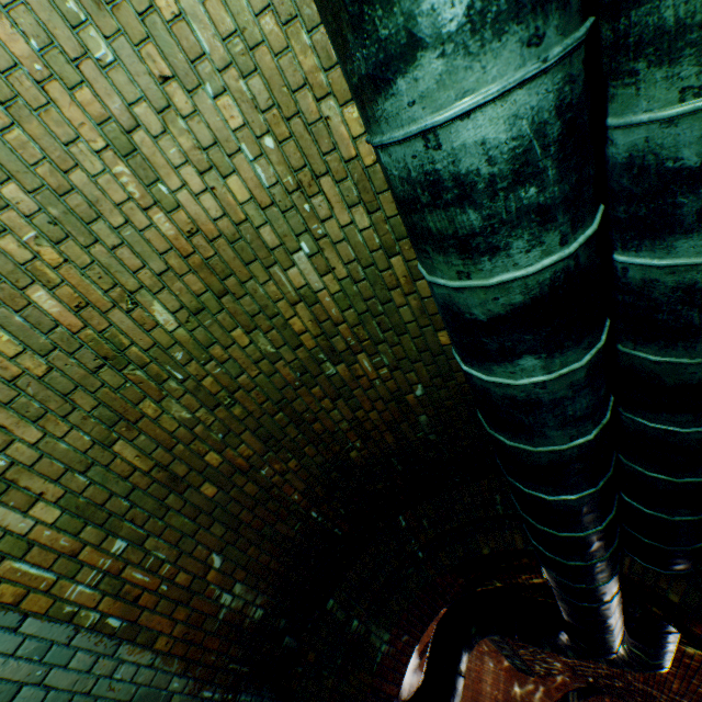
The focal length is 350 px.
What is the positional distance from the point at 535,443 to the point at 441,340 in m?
1.18

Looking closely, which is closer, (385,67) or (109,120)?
(385,67)

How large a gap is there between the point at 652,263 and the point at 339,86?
1.59 meters

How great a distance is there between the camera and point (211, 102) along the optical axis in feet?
5.83

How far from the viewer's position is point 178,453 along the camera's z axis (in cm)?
248

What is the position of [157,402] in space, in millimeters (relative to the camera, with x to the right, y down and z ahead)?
(-1282, 338, 2324)

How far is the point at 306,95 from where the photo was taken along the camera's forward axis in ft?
5.82

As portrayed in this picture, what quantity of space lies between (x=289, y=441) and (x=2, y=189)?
2327 millimetres

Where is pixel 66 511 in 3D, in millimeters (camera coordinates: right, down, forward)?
(-1654, 934, 2039)

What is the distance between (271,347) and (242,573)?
197cm

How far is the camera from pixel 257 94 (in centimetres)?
177

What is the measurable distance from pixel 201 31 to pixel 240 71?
21 centimetres

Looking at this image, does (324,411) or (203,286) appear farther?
(324,411)

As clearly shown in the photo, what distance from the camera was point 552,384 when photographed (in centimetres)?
140

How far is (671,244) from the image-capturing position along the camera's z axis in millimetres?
1206

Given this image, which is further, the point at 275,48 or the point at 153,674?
the point at 153,674

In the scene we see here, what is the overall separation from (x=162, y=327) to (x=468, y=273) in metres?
1.90

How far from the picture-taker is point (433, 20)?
75 centimetres

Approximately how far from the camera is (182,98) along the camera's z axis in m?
1.75

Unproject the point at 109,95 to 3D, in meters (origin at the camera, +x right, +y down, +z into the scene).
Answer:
(-1.16, -1.23, 1.69)

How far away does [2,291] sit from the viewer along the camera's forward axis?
1.77 meters

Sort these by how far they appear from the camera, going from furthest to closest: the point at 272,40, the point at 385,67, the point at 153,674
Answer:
the point at 153,674, the point at 272,40, the point at 385,67

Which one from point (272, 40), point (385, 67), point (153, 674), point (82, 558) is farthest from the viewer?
point (153, 674)
